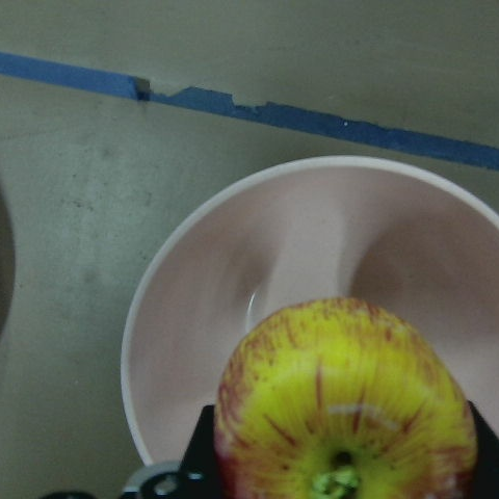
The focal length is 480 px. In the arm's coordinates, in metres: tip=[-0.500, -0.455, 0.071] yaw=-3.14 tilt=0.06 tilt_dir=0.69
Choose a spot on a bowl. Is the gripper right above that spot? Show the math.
Bowl: pixel (379, 231)
Going straight down, the gripper lands at: (335, 423)
Error right in the image ≈ 0.022 m
Error up in the image ≈ 0.059 m
Image right, in the arm's axes = (cos(yaw), sin(yaw)) = (cos(-3.14), sin(-3.14)) = (-1.000, -0.002)
Image up, in the arm's axes = (-sin(yaw), cos(yaw)) = (0.002, -1.000)
Move = error right × image right + error up × image up = 0.022 × (-1.000, -0.002) + 0.059 × (0.002, -1.000) = (-0.022, -0.059) m
New position = tip + move = (-0.500, -0.455) + (-0.022, -0.059) = (-0.522, -0.514) m
Distance to move = √((-0.022)² + (-0.059)²) = 0.063 m
Lined up (within 0.02 m)? 0.063 ≥ 0.02, so no
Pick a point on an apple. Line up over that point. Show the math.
Apple: pixel (340, 405)
Going straight down, the gripper lands at: (335, 423)
Error right in the image ≈ 0.000 m
Error up in the image ≈ 0.026 m
Image right, in the arm's axes = (cos(yaw), sin(yaw)) = (cos(-3.14), sin(-3.14)) = (-1.000, -0.002)
Image up, in the arm's axes = (-sin(yaw), cos(yaw)) = (0.002, -1.000)
Move = error right × image right + error up × image up = 0.000 × (-1.000, -0.002) + 0.026 × (0.002, -1.000) = (0.000, -0.026) m
New position = tip + move = (-0.500, -0.455) + (0.000, -0.026) = (-0.500, -0.481) m
Distance to move = √(0.000² + (-0.026)²) = 0.026 m
Lined up already (within 0.02 m)? 0.026 ≥ 0.02, so no
